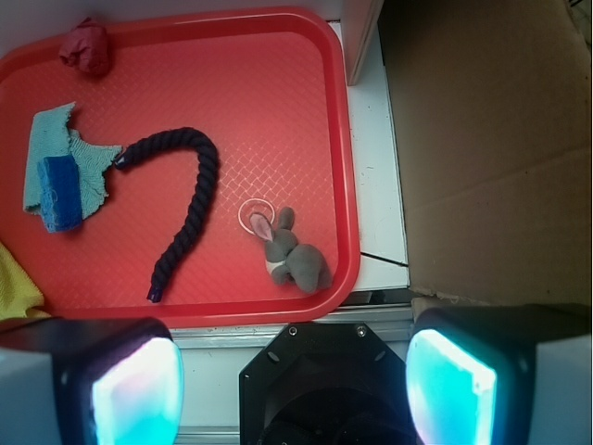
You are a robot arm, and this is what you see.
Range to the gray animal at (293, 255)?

25.0 centimeters

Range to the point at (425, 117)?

22.9 centimeters

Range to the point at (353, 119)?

29.6 centimeters

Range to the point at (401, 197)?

28.9 centimeters

